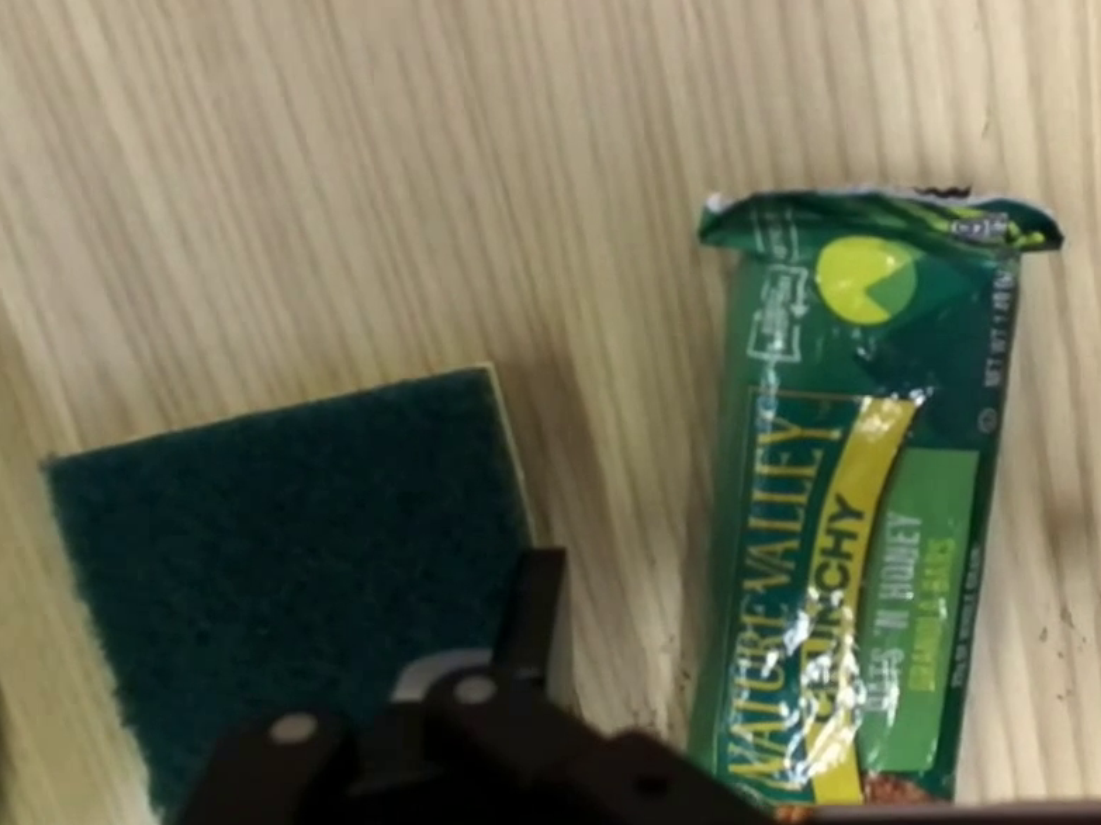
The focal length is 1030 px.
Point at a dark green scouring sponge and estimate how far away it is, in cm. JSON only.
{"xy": [293, 537], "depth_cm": 16.0}
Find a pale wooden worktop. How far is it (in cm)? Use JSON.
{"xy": [308, 256], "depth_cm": 16.7}
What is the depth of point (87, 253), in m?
0.17
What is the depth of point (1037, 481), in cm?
18.0
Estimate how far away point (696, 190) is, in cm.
16.7
